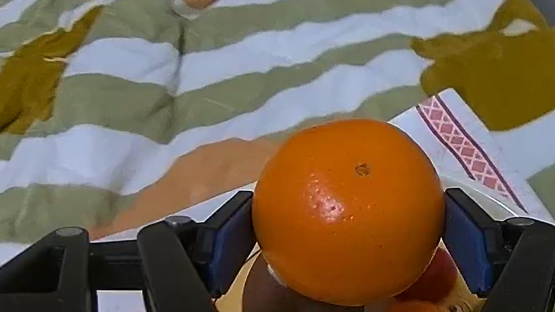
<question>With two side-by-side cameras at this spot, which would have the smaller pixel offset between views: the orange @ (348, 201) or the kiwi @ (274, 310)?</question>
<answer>The kiwi</answer>
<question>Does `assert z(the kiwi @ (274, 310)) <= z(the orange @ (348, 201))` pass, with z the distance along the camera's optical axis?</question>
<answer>No</answer>
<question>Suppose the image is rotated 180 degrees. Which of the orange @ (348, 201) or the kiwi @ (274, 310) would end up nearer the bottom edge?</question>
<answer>The orange</answer>
